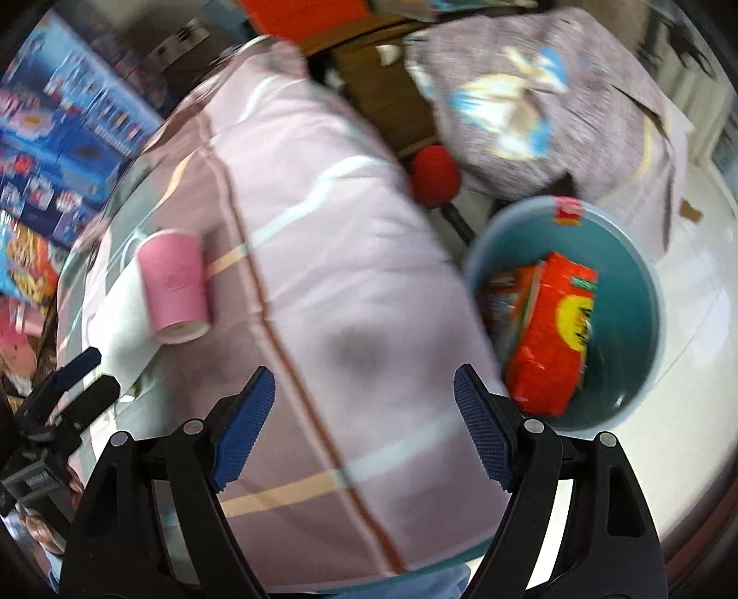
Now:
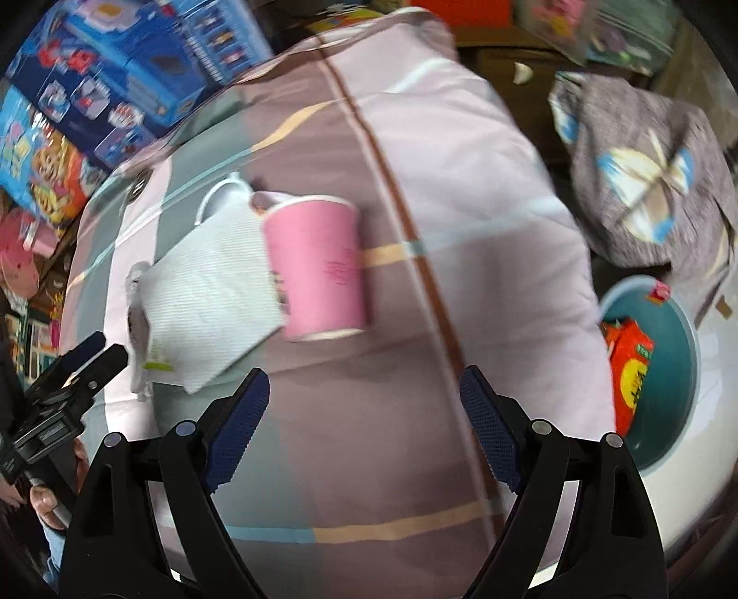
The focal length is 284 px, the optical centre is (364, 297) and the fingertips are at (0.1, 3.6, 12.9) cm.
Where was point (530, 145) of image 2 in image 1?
[344, 119]
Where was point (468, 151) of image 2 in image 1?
[281, 149]
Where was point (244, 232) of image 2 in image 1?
[137, 274]
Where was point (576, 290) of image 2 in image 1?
[373, 234]
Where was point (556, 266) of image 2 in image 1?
[353, 218]
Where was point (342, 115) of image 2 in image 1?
[203, 158]
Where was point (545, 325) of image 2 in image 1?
[341, 279]
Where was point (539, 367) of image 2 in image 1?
[339, 321]
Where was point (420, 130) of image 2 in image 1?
[250, 148]
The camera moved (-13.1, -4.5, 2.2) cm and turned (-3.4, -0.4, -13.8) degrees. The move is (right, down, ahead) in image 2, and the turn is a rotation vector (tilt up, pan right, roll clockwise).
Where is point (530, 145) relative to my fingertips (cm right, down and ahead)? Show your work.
In image 1: (344, 119)
Lens distortion: too large to triangulate
Depth: about 19.8 cm
Right of the camera: about 15.0 cm
Down from the camera: about -13.7 cm
Offset = (right, down, depth) - fingertips = (15.0, -13.7, 19.8) - (0.1, 3.6, 12.9) = (14.9, -17.3, 6.9) cm
Between the fingers? no
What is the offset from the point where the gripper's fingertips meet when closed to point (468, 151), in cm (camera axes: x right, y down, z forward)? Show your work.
In image 1: (281, 149)
Lens distortion: too large to triangulate
Depth: about 20.9 cm
Right of the camera: about 8.9 cm
Down from the camera: about -12.5 cm
Offset = (right, down, depth) - fingertips = (8.9, -12.5, 20.9) - (0.1, 3.6, 12.9) = (8.8, -16.1, 8.0) cm
Between the fingers? no
